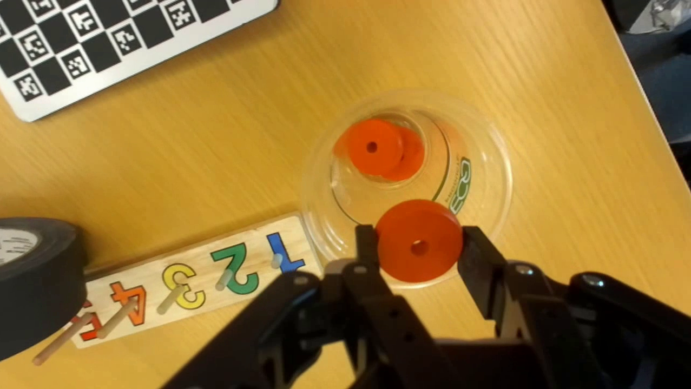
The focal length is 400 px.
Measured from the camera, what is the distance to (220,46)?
0.265 meters

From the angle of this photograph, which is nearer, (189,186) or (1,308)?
(1,308)

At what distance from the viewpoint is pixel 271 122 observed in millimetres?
280

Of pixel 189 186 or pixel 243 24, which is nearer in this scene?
pixel 243 24

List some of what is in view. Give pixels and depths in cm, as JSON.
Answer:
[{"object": "cup", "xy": [488, 178], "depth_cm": 28.9}, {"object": "orange disc", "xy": [410, 219], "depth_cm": 15.7}]

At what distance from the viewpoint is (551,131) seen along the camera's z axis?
0.278m

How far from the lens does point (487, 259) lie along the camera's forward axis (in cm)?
13.9

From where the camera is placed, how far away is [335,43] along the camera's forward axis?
26.3cm

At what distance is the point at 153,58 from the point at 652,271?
0.397m

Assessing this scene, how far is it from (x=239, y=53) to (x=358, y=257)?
7.41 inches

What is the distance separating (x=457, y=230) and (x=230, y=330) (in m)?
0.099

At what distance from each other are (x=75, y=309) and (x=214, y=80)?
0.597 feet

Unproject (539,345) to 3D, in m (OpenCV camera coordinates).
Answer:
(0.042, 0.033, 0.085)

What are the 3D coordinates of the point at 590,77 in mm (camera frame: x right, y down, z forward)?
(165, -79, 267)

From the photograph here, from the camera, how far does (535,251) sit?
1.010 feet

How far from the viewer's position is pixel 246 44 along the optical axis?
26.4cm

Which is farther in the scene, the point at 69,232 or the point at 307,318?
the point at 69,232

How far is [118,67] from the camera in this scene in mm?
258
